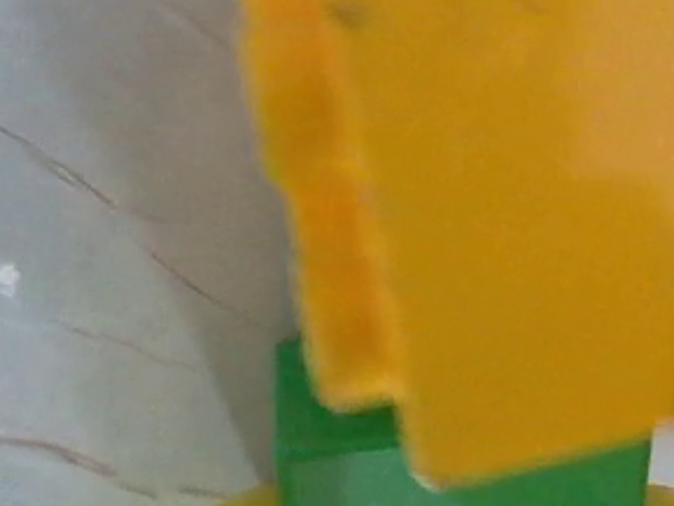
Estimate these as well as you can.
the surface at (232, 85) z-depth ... 7.6 centimetres
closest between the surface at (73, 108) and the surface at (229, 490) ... The surface at (73, 108)
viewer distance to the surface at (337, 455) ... 7.4 centimetres
